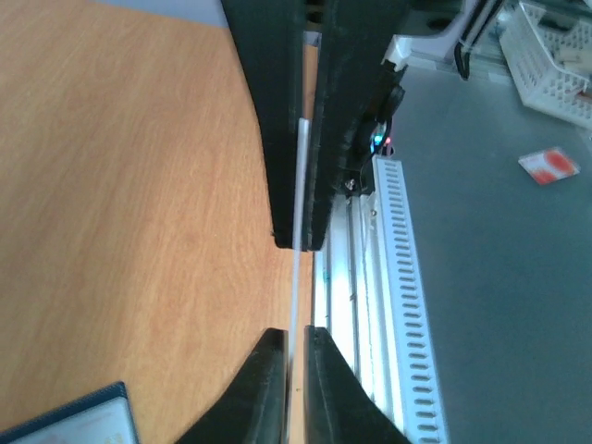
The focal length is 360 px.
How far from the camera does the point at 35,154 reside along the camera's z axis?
436 millimetres

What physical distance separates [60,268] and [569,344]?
22.30 inches

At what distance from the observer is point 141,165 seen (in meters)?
0.456

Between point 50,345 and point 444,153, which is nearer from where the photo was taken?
point 50,345

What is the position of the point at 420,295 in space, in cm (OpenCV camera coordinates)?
(14.7, 8.8, 41.7)

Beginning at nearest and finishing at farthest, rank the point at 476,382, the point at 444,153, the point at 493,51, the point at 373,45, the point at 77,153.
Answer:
the point at 373,45, the point at 476,382, the point at 77,153, the point at 444,153, the point at 493,51

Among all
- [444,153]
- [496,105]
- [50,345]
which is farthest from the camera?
[496,105]

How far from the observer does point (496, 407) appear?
1.181ft

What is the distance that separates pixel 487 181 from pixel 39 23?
75.4cm

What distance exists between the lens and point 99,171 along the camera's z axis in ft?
1.440

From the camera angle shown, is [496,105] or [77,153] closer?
[77,153]

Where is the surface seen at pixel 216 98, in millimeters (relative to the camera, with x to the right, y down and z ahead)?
(-117, -186, 555)

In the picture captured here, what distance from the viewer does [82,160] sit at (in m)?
0.445

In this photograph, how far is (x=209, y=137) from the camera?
0.506 m

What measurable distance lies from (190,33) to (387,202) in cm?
46.3

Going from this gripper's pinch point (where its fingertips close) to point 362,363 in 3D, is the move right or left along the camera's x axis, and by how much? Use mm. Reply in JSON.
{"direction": "right", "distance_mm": 69}

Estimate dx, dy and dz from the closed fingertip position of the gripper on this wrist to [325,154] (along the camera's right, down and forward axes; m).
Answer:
(0.007, -0.049, -0.010)

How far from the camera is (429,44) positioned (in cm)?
72.4

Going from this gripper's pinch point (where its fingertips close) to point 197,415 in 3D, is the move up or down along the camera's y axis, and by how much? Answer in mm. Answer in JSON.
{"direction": "down", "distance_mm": 138}

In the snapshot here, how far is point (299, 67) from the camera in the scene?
0.078m

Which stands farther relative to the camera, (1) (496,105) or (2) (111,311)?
(1) (496,105)

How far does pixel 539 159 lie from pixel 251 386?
696 mm

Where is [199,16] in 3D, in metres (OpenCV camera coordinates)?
(-0.176, -0.381, 0.674)

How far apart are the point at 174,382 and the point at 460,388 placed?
0.281 m

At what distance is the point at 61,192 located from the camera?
413 millimetres

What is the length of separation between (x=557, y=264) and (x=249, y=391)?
55.4 centimetres

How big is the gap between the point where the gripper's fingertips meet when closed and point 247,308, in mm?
291
